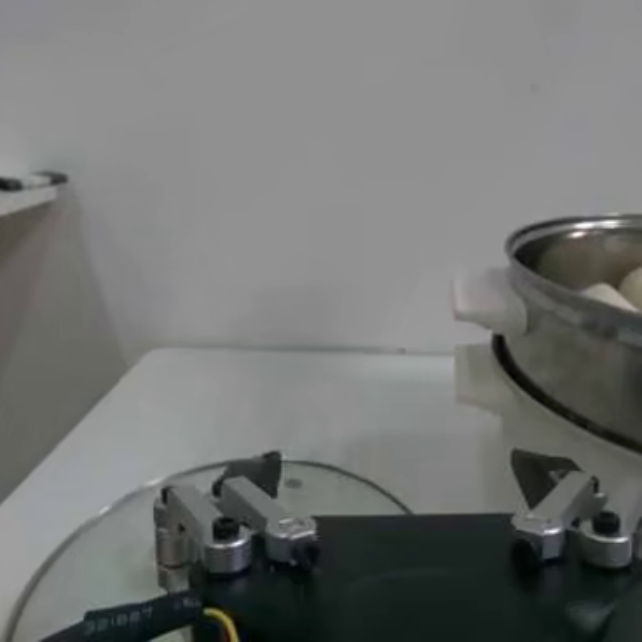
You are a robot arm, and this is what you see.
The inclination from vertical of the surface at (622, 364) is 4°.
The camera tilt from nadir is 67°.
